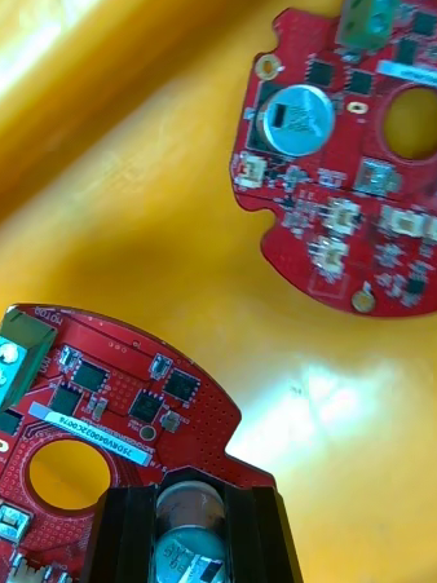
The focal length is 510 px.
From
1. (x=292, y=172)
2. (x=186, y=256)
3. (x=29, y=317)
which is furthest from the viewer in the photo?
(x=186, y=256)

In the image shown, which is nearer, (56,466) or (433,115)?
(433,115)

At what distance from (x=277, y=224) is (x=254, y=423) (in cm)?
8.0

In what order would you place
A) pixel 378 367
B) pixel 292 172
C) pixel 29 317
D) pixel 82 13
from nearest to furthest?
pixel 82 13 → pixel 29 317 → pixel 292 172 → pixel 378 367

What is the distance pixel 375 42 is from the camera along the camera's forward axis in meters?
0.120

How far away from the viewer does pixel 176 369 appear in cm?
11.2

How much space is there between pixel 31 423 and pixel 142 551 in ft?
0.128

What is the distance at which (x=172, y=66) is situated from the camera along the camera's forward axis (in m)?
0.132

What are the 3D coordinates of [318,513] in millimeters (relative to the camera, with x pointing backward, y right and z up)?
(-207, 39, -88)

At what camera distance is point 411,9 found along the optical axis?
125mm

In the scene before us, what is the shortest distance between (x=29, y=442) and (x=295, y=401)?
0.099 metres

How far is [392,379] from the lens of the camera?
0.179m

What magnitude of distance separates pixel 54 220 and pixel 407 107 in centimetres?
10.5

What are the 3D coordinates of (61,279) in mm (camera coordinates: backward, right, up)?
(-159, -50, 4)

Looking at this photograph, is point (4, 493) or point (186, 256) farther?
point (186, 256)

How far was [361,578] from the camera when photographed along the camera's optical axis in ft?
0.738

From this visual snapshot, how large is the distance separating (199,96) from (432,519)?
185 millimetres

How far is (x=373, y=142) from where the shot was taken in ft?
0.442

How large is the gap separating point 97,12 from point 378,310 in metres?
0.111

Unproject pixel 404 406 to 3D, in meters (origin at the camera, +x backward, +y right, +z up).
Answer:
(-0.184, 0.065, -0.040)

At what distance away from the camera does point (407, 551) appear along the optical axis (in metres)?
0.218

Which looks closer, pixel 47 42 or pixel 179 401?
pixel 47 42

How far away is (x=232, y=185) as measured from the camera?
0.135 meters
